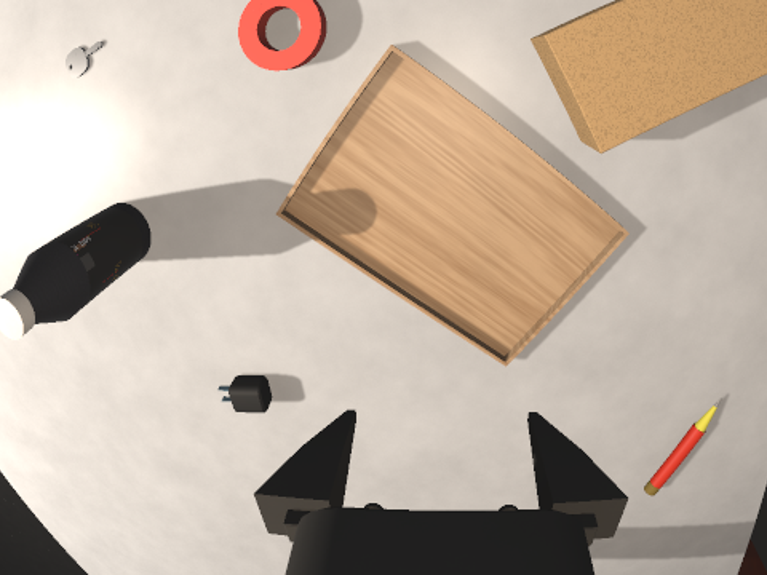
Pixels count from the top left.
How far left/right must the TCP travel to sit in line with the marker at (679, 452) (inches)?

9.7 to the right

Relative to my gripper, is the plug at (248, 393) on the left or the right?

left

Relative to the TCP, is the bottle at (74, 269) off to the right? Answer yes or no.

no

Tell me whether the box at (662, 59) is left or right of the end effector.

right

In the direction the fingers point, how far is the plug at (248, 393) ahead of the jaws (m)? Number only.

0.200

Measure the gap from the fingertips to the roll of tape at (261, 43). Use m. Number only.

0.280

